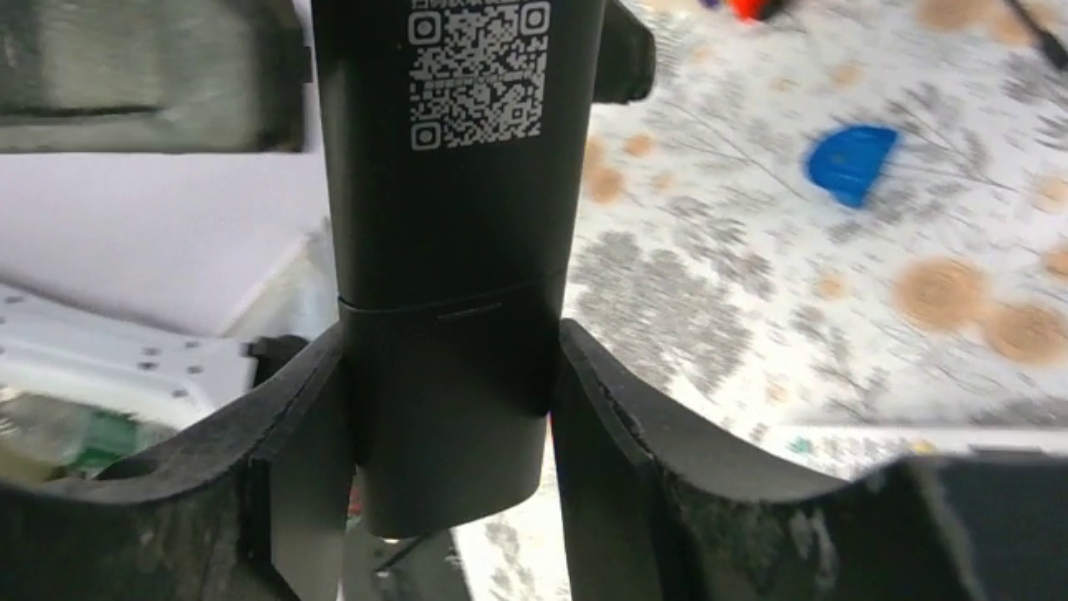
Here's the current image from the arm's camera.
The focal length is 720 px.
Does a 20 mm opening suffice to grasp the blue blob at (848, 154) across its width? No.
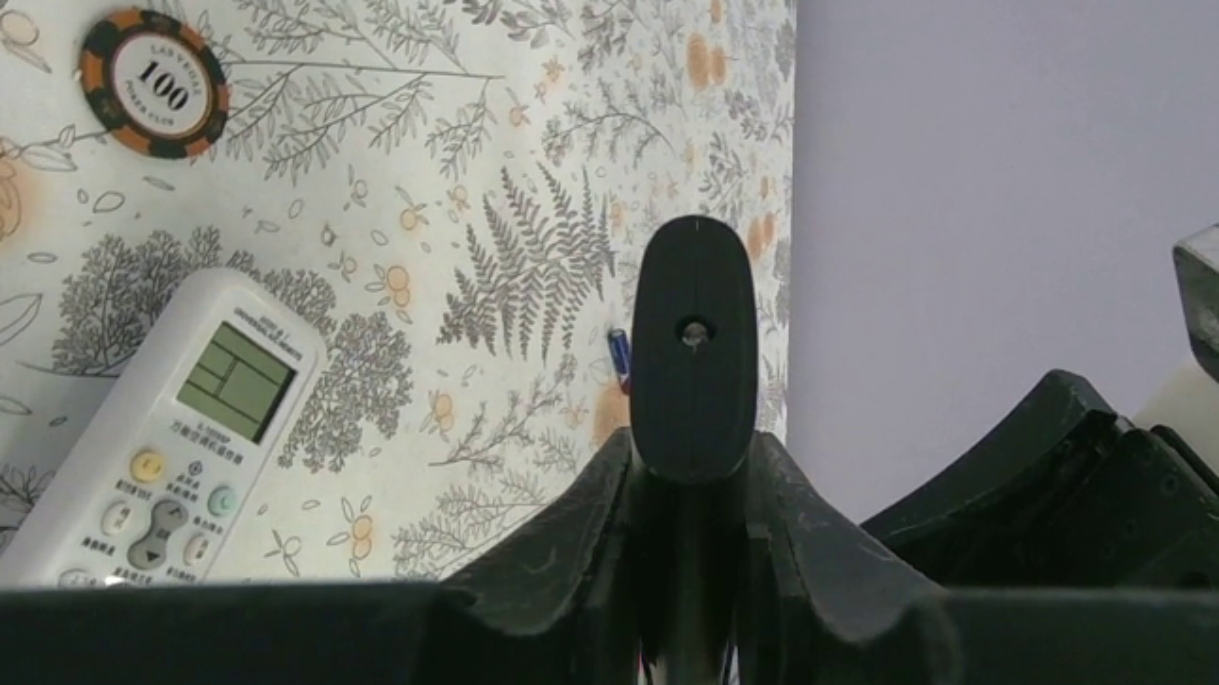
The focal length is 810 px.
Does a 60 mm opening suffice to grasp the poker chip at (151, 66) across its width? Yes.
